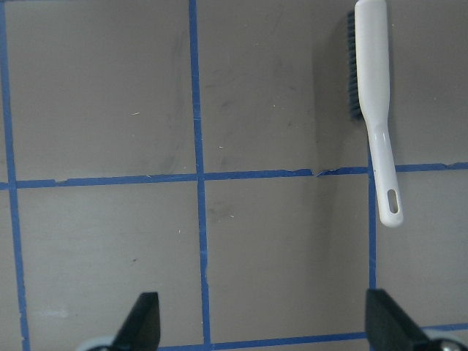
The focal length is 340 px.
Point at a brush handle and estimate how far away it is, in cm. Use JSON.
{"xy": [390, 213], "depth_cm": 38.3}
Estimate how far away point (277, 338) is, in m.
0.48
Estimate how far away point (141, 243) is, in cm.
45.6
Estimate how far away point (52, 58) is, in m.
0.43
